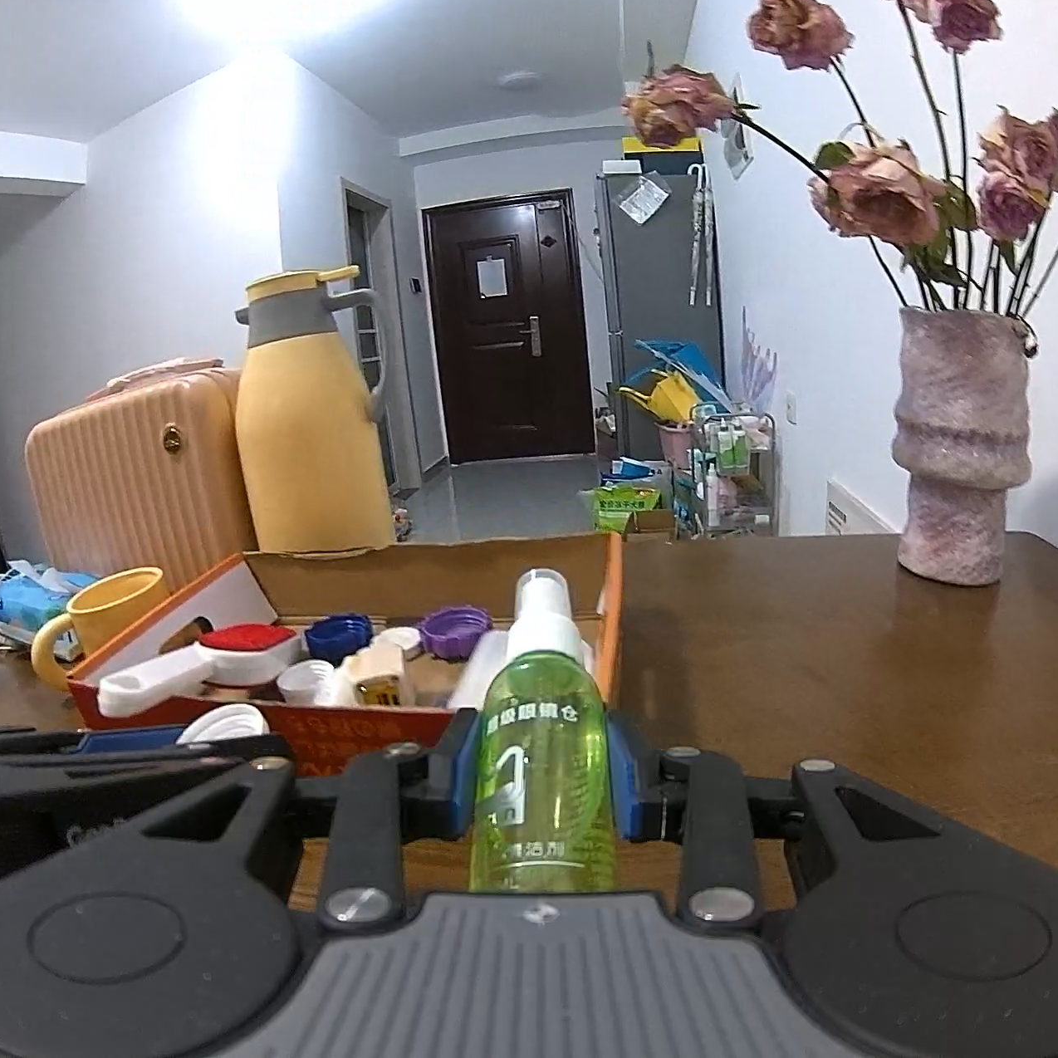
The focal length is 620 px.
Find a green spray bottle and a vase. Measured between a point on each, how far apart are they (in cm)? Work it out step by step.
Green spray bottle: pixel (543, 835), depth ≈ 10.4 cm
Vase: pixel (963, 414), depth ≈ 40.2 cm
Difference across the image ≈ 38.2 cm
Depth difference = 40.2 - 10.4 = 29.8 cm
Distance = √(difference across the image² + depth difference²) = √(38.2² + 29.8²) = 48.4 cm
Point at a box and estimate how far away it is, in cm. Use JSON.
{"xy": [396, 583], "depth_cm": 48.8}
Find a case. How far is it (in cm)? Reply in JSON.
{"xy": [133, 475], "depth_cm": 52.4}
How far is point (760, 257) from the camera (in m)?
1.837
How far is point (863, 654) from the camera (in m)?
0.386
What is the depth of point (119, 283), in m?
2.430
